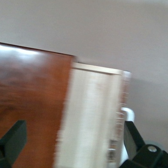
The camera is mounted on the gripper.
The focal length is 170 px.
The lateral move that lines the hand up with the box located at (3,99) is 14.3cm left.
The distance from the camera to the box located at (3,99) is 30.9cm.
